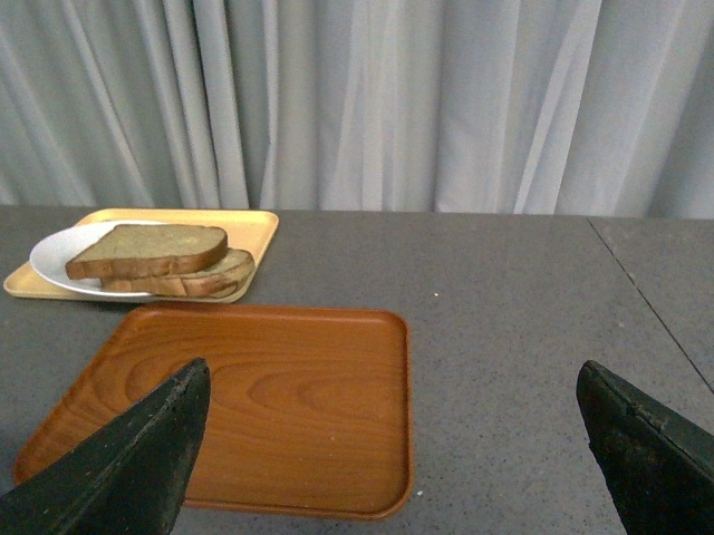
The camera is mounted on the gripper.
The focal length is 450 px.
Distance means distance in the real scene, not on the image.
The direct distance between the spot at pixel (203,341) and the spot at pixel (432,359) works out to 0.236 meters.
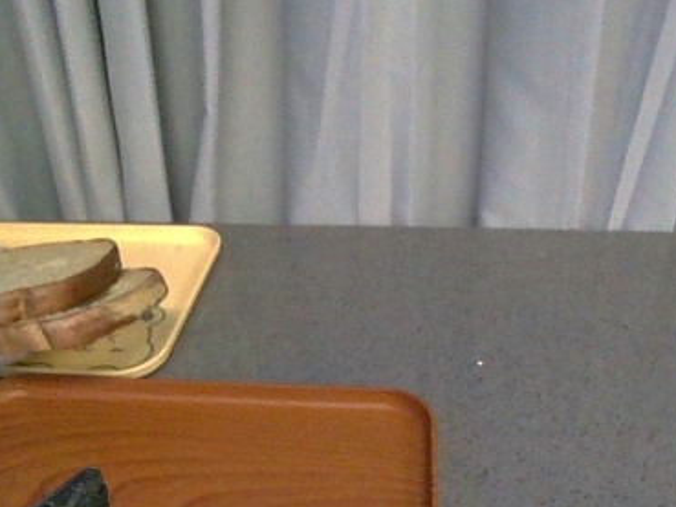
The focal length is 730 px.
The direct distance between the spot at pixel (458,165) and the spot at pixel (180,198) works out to 0.279 meters.
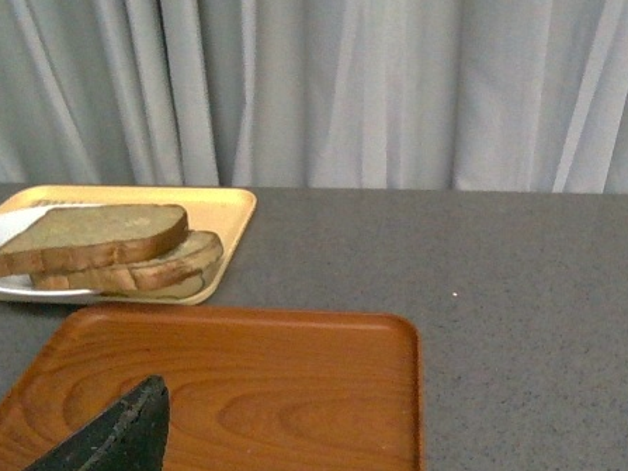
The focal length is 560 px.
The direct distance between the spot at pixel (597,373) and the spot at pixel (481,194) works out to 0.319 meters.
